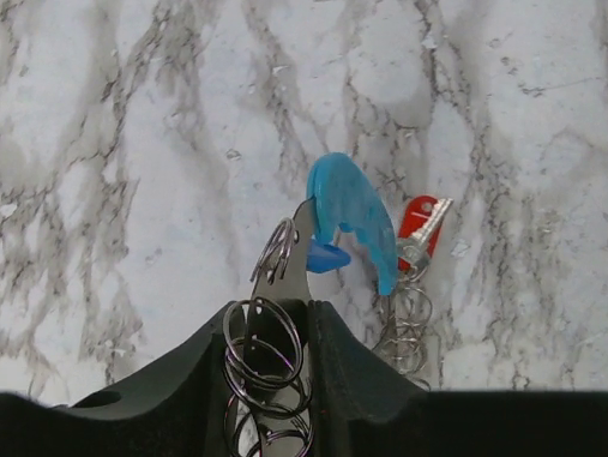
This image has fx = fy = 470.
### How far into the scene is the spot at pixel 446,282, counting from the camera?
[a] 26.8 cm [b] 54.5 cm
a

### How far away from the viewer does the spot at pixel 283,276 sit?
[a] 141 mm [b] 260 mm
a

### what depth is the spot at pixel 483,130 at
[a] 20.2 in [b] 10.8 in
b

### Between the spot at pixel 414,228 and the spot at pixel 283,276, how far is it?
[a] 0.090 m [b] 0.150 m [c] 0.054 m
b

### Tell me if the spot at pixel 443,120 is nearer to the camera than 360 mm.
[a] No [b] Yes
b

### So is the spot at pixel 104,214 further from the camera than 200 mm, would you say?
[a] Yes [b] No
a

